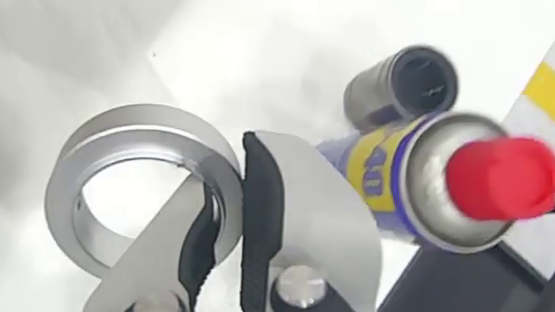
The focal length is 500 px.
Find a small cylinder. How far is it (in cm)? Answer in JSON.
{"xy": [405, 81], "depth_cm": 30.6}
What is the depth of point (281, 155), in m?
0.115
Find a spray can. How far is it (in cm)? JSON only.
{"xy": [427, 175], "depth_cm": 20.6}
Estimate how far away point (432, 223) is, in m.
0.207
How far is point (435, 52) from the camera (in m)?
0.309
